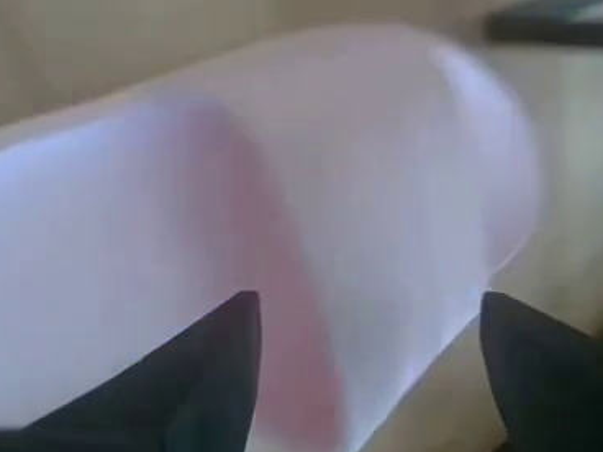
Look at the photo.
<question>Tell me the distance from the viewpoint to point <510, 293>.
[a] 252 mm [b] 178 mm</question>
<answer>[a]</answer>
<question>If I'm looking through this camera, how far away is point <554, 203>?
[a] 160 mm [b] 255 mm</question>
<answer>[b]</answer>
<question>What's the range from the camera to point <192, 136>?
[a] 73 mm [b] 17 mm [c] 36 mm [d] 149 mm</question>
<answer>[d]</answer>
